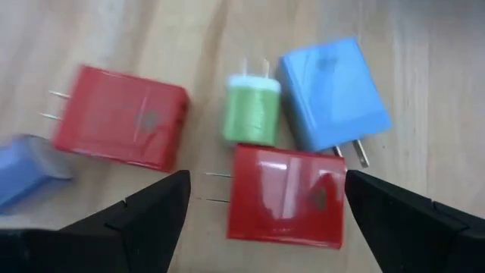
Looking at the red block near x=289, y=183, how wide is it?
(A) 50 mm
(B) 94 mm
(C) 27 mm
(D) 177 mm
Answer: A
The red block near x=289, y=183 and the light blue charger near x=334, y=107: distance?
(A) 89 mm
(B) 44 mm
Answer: B
